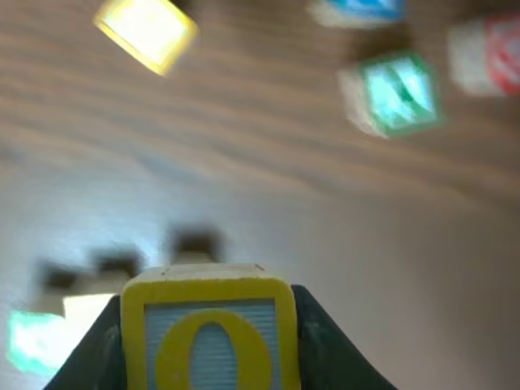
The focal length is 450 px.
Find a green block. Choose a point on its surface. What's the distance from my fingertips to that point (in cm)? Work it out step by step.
Where the fingertips would meet: at (195, 329), depth ≈ 9.5 cm
Green block: at (403, 107), depth ≈ 21.0 cm
Ahead = object depth - fingertip depth = 21.0 - 9.5 = 11.5 cm
Right of the fingertips ≈ 9.8 cm
Down from the fingertips ≈ -6.3 cm
Straight-line distance = sqrt(ahead^2 + right^2 + down^2) = sqrt(11.5^2 + 9.8^2 + (-6.3)^2) = 16.4 cm
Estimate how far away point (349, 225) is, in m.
0.251
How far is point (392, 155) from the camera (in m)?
0.244
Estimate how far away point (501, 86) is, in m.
0.209
